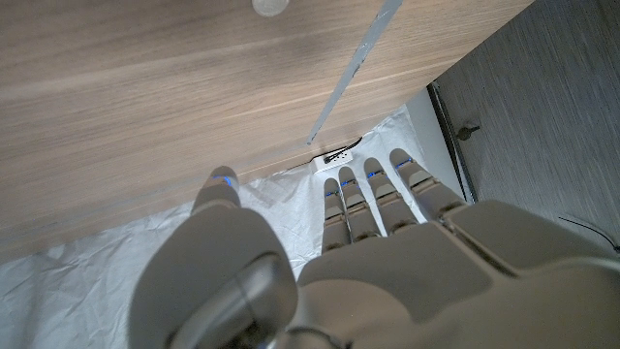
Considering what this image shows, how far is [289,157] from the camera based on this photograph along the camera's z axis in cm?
60.9

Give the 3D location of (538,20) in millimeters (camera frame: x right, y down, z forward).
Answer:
(1193, -793, 1129)

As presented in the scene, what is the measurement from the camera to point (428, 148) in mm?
1766

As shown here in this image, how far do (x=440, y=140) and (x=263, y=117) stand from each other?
1.915 m

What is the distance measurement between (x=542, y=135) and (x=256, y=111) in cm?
168.7

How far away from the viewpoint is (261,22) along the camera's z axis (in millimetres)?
145

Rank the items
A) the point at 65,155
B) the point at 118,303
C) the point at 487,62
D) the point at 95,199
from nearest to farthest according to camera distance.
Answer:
1. the point at 65,155
2. the point at 95,199
3. the point at 118,303
4. the point at 487,62

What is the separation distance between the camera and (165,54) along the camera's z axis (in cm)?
14.3

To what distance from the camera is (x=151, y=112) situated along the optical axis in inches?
7.75

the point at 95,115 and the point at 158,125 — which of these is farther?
the point at 158,125

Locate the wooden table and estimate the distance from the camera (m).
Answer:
(146, 97), 0.175 m

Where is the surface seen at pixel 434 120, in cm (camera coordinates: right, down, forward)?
(104.8, -50.4, 182.3)

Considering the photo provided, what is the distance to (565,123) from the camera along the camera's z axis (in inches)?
44.20

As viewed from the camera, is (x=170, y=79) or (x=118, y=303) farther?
(x=118, y=303)

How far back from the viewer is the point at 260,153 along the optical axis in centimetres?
46.0

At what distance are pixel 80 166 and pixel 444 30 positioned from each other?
1.420 feet

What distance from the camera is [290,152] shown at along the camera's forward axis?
1.816ft

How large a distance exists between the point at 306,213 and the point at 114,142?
0.599 m
